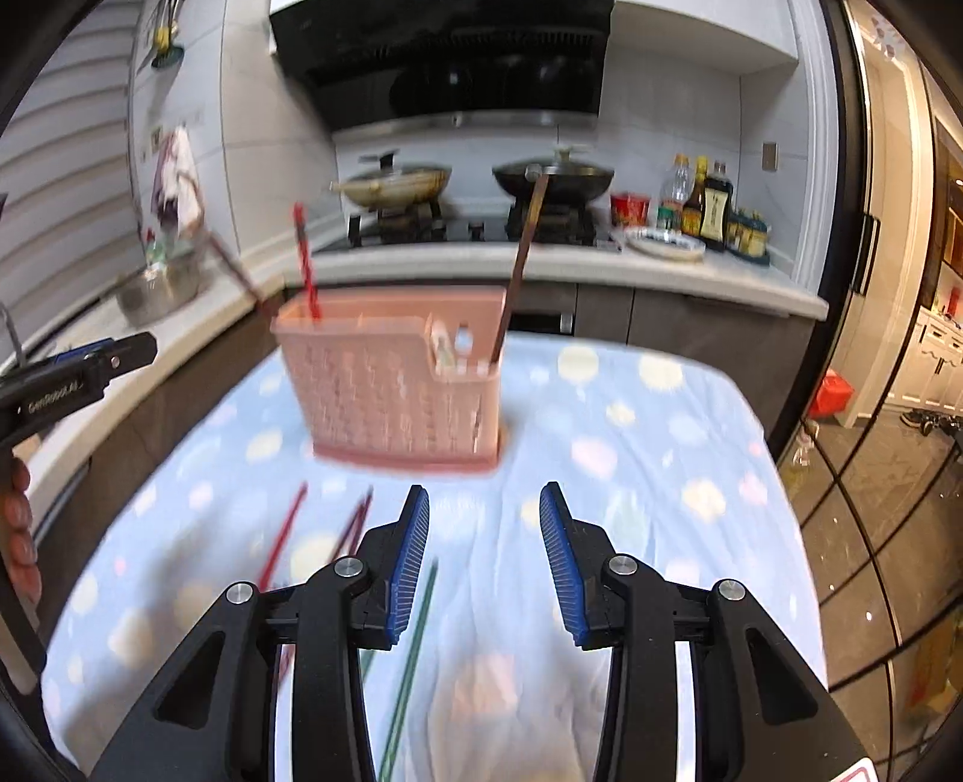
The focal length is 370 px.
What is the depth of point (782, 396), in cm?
77.4
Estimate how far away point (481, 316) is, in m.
0.302
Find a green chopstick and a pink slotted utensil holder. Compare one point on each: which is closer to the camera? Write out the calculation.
Green chopstick: at (416, 649), depth ≈ 20.5 cm
Pink slotted utensil holder: at (392, 385), depth ≈ 27.7 cm
Depths: 20.5 < 27.7
Closer to the camera: green chopstick
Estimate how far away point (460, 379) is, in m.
0.275
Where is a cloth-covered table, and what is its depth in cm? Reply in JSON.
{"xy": [662, 434], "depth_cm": 36.9}
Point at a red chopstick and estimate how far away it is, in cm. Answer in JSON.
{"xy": [305, 264], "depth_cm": 29.8}
